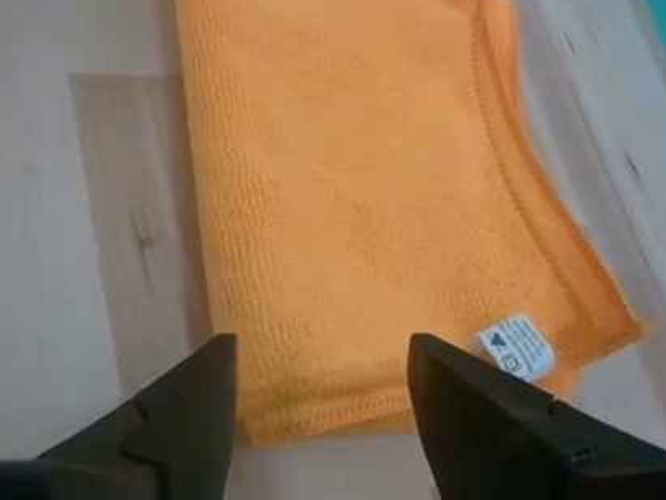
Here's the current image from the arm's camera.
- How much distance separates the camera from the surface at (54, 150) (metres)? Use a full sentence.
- The depth of the surface at (54, 150) is 0.146 metres.
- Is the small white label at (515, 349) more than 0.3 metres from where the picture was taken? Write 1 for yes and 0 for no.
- 0
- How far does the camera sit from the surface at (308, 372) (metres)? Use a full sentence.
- The distance from the camera to the surface at (308, 372) is 0.142 metres.
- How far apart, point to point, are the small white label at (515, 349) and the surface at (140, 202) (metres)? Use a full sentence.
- The direct distance between the small white label at (515, 349) and the surface at (140, 202) works out to 0.128 metres.
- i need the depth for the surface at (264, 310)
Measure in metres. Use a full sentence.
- The distance from the camera to the surface at (264, 310) comes out to 0.144 metres.
